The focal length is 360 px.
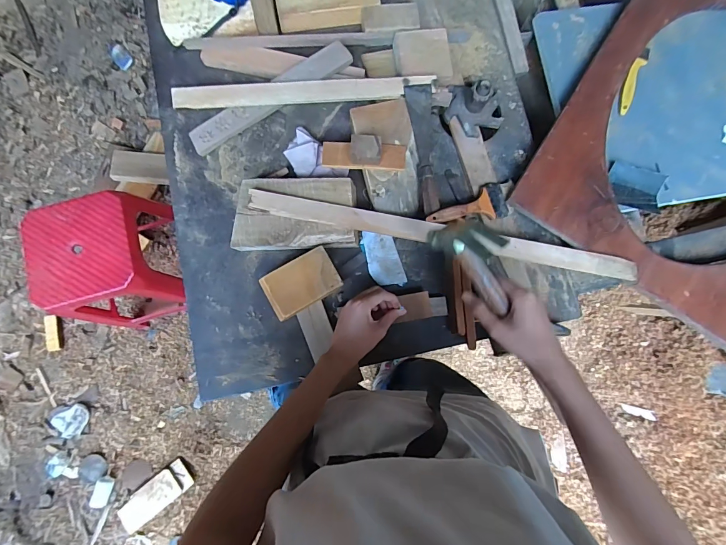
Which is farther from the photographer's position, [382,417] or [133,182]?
[133,182]

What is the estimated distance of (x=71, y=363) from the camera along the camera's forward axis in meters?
1.300

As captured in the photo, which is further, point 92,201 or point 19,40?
point 19,40

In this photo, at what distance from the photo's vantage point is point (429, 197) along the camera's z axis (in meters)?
0.595

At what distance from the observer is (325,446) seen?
0.409 metres

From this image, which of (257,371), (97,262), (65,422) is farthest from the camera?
(65,422)

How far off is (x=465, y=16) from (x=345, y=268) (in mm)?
537

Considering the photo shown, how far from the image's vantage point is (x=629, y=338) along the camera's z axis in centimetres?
111.3

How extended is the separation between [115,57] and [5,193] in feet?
2.283

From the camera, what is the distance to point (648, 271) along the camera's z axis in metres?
0.610

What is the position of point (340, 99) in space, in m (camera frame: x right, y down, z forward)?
(-0.039, -0.296, 0.612)

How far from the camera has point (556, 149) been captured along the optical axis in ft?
2.026

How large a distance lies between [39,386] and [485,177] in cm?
163.3

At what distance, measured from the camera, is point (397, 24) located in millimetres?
653

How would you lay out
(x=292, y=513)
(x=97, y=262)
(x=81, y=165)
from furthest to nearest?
(x=81, y=165) → (x=97, y=262) → (x=292, y=513)

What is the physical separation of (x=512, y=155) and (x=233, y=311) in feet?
1.844

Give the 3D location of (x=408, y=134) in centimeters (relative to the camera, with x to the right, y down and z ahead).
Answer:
(7.7, -23.1, 60.0)

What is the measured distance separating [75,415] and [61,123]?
1150mm

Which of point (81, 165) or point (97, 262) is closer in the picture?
point (97, 262)

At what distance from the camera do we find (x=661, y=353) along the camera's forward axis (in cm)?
105.4

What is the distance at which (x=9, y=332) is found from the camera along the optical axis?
1302 millimetres

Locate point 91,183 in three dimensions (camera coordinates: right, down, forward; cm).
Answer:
(-108.3, -35.5, 142.7)

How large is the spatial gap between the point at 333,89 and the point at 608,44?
20.31 inches
